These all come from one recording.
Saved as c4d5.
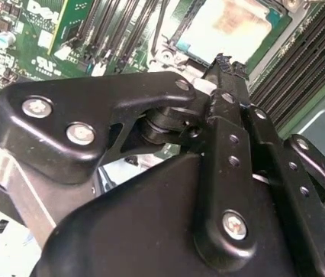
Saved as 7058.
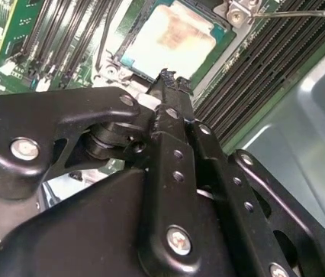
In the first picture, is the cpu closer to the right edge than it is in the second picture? yes
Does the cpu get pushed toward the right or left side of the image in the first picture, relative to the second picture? right
